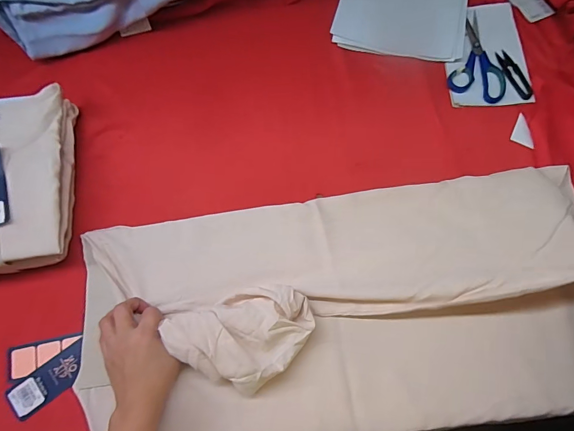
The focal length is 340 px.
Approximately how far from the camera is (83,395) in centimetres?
42.8

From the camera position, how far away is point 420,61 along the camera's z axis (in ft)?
1.88

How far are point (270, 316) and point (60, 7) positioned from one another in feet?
1.82

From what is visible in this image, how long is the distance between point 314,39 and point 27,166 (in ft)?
1.56

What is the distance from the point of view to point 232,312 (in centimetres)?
40.2

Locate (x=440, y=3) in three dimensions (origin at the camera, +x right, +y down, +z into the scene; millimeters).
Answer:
(260, -353, 590)

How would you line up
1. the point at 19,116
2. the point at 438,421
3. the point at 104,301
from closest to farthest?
1. the point at 438,421
2. the point at 104,301
3. the point at 19,116

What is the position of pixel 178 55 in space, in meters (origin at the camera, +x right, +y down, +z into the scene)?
(-0.179, -0.266, 0.626)

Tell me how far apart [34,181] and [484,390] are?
2.099 ft

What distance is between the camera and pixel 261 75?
61.3 centimetres

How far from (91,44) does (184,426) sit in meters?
0.60

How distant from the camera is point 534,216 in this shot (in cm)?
42.8

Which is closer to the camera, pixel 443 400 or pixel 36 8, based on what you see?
pixel 443 400

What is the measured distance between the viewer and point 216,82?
61.3cm

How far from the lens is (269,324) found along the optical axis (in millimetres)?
396

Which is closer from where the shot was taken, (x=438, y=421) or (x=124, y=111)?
(x=438, y=421)

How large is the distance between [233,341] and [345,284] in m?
0.15

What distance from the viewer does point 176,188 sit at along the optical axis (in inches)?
23.33

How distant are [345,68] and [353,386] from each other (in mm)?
488

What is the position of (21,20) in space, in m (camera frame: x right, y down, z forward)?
(-0.392, -0.286, 0.576)

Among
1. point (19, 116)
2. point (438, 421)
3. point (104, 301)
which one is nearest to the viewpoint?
point (438, 421)

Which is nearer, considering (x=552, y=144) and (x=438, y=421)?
(x=438, y=421)

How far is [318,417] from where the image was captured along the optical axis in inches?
15.51
